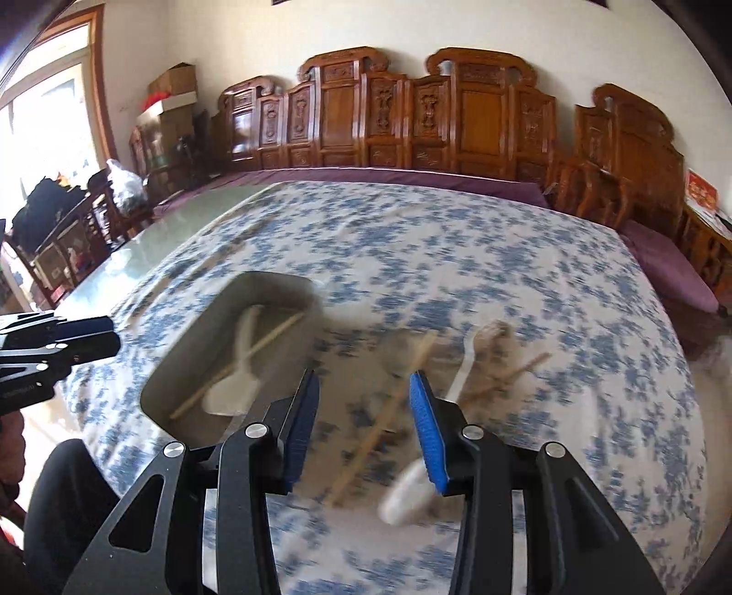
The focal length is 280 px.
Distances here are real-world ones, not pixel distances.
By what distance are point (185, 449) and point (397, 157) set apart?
1.396m

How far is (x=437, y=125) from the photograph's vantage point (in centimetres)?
106.2

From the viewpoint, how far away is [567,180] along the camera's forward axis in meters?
0.694

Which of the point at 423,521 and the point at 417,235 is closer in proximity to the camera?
the point at 423,521

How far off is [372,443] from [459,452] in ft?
0.531

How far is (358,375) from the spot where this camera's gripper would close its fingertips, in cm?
14.2

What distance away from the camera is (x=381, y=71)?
3.310ft

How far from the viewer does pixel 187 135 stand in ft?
4.563

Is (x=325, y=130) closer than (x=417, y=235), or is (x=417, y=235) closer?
(x=417, y=235)

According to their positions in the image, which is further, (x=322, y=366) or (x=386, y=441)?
(x=322, y=366)

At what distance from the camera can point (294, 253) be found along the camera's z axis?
1.471 feet

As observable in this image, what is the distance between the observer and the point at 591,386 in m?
0.221

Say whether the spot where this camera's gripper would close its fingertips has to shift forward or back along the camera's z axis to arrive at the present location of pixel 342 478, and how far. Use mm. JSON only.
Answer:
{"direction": "forward", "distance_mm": 64}

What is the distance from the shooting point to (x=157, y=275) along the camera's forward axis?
448mm

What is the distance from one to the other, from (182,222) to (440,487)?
87.3 centimetres

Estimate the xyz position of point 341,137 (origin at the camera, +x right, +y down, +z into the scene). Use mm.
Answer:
(-115, -883, 1258)

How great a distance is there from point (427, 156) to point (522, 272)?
1.023 metres

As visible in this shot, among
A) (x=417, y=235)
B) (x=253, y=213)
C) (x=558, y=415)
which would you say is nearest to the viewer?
(x=558, y=415)

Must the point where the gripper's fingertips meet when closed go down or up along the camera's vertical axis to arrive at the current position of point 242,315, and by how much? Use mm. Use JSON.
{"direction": "up", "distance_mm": 29}

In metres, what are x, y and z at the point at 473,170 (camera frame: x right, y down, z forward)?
(0.496, -0.628, 1.100)

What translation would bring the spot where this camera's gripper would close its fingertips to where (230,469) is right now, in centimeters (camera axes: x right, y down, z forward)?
(-3.5, 0.4, -7.2)

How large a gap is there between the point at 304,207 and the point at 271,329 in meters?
0.380

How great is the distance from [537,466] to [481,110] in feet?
4.499

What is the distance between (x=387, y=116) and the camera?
1.124 m

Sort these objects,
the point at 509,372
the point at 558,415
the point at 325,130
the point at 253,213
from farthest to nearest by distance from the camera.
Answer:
the point at 325,130 > the point at 253,213 > the point at 509,372 > the point at 558,415

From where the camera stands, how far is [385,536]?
0.510 feet

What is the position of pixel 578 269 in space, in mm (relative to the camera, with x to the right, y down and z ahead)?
(360, -66, 371)
